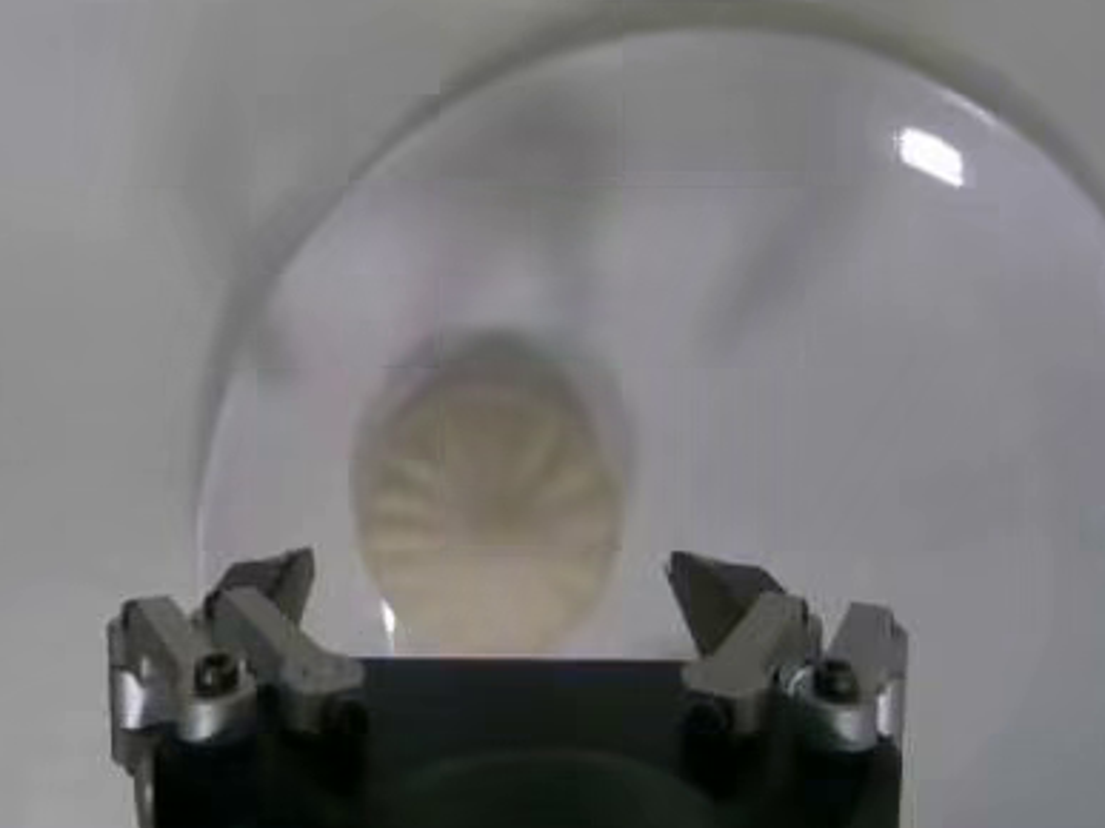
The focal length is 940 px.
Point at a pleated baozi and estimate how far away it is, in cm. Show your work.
Location: (489, 489)
Edge pixels: (352, 495), (623, 495)
Apparent size = 623 - 352 = 271 px
Real size ≈ 8.5 cm
Depth = focal length × real size / apparent size = 940 × 8.5 / 271 = 29.5 cm
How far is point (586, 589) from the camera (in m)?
0.297
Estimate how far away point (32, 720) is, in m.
0.292
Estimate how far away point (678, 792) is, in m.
0.133
